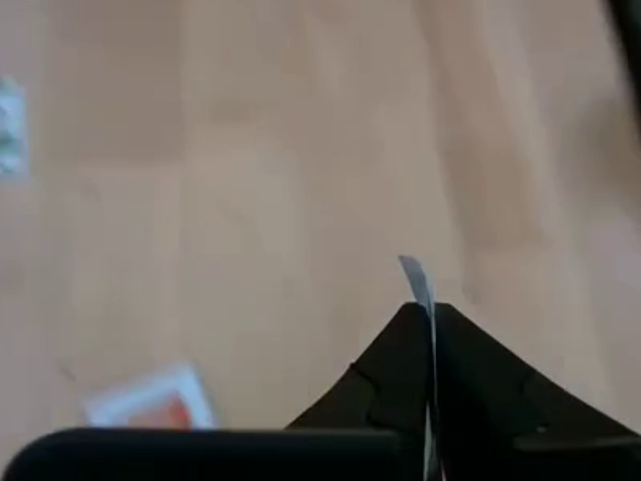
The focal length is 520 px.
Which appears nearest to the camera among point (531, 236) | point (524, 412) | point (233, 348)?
point (524, 412)

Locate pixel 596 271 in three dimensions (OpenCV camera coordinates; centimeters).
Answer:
(10.6, 1.2, 19.0)

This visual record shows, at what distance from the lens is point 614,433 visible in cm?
5.5

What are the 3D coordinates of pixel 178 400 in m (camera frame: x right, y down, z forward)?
(-0.043, 0.049, 0.162)

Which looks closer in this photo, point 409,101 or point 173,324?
point 173,324

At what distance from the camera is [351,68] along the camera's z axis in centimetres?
20.2

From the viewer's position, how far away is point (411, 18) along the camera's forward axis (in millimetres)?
212

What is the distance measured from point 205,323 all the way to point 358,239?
0.058 meters

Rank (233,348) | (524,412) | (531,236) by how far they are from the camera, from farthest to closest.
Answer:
1. (531,236)
2. (233,348)
3. (524,412)

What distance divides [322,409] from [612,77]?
219 millimetres

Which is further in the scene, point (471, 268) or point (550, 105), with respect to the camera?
point (550, 105)

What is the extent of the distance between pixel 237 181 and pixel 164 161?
26 mm

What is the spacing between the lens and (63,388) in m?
0.160

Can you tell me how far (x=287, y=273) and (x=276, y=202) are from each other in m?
0.025

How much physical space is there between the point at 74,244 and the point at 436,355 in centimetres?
13.4

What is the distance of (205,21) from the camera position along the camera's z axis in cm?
20.0

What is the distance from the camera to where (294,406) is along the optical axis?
0.165m

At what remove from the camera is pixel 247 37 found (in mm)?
200

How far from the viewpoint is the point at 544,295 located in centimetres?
18.5

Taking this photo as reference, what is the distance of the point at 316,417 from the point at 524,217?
0.156 metres

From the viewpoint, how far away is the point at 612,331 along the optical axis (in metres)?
0.184

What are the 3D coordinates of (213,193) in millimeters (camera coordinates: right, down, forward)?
(-36, -16, 182)
